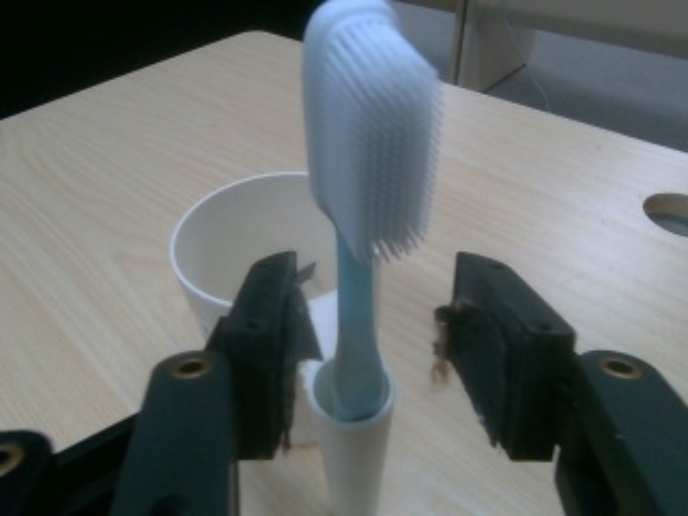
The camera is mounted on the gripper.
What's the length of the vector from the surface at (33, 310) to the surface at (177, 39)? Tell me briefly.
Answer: The distance is about 49.2 centimetres.
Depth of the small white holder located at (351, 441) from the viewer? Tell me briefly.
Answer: It's 12.5 centimetres away.
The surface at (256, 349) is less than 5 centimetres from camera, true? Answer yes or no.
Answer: No.
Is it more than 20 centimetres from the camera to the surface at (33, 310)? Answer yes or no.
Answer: Yes.
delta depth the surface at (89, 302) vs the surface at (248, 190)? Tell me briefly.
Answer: My estimate is 8.2 centimetres.
